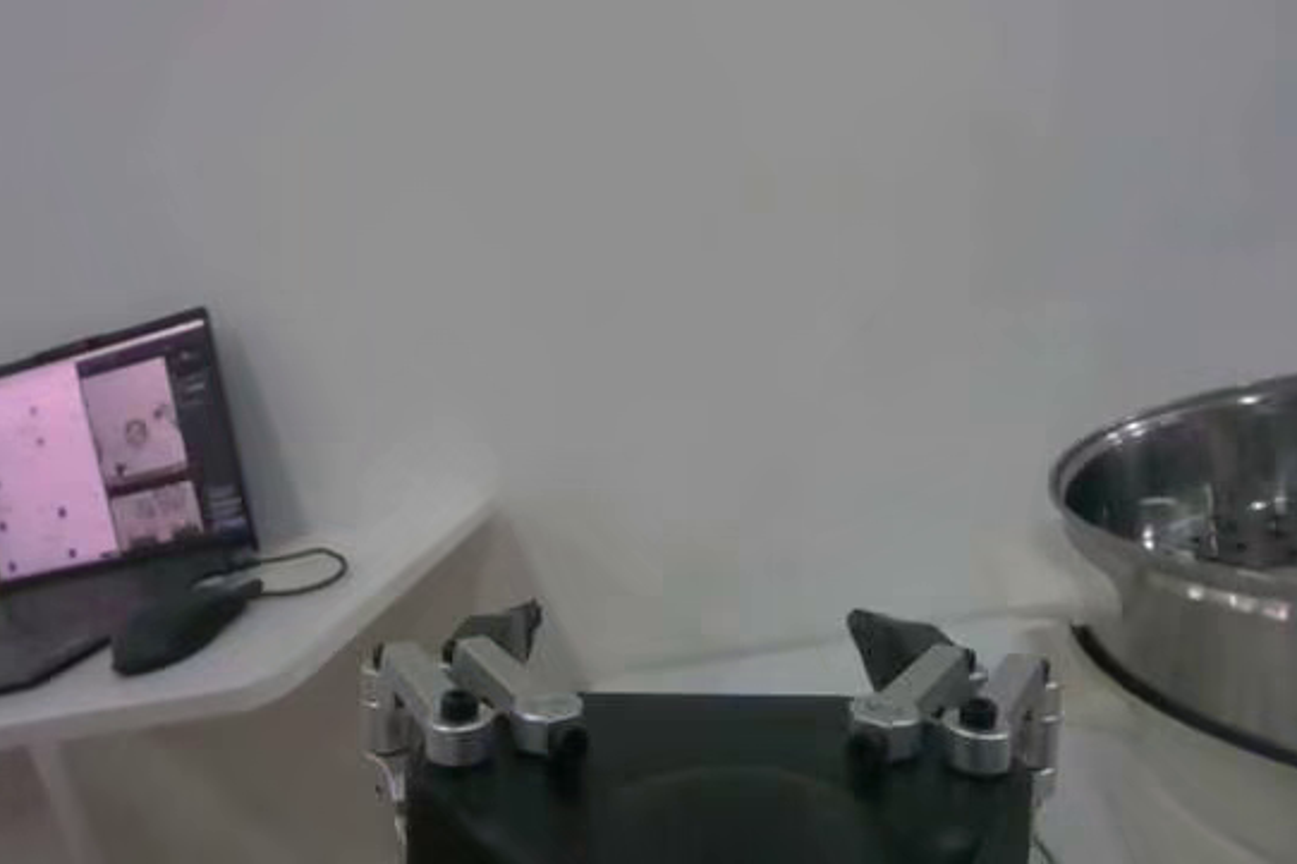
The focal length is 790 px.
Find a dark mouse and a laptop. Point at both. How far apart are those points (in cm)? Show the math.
Dark mouse: at (175, 625), depth ≈ 55.0 cm
Laptop: at (96, 443), depth ≈ 84.0 cm
Gap across the image ≈ 29.3 cm
Depth gap = 84.0 − 55.0 = 29.0 cm
Total distance = √(gap across the image² + depth gap²) = √(29.3² + 29.0²) = 41.2 cm
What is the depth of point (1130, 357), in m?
0.671
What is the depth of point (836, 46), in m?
0.672
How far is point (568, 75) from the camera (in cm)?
71.9
